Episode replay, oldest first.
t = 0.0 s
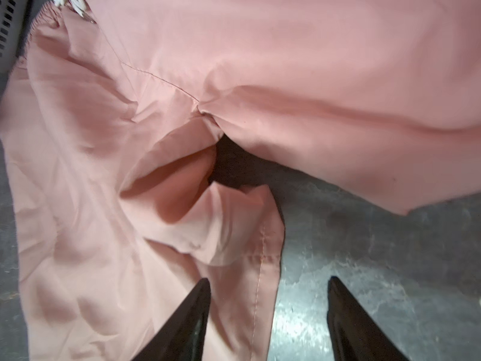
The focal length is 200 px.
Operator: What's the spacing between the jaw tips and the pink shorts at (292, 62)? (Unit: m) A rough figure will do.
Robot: 0.15 m
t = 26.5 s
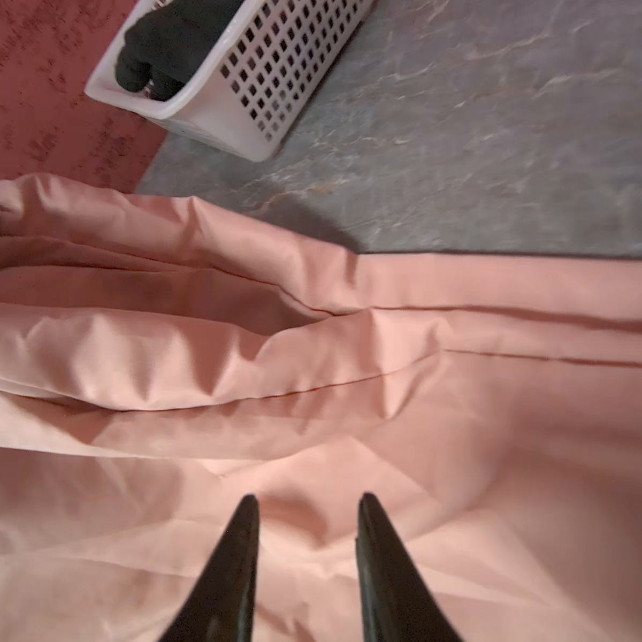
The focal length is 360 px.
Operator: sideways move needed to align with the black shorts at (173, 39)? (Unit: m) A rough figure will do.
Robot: Left by 0.11 m
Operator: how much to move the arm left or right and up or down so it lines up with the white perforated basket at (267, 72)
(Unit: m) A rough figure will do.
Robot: Left by 0.02 m, up by 0.12 m
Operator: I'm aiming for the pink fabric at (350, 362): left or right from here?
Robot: Right
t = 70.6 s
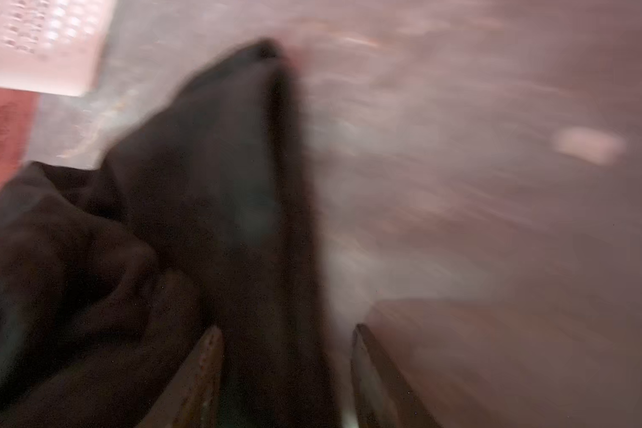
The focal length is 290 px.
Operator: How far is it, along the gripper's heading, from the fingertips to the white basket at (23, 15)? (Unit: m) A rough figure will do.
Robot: 0.22 m
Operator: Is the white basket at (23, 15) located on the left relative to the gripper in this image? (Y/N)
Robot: Y
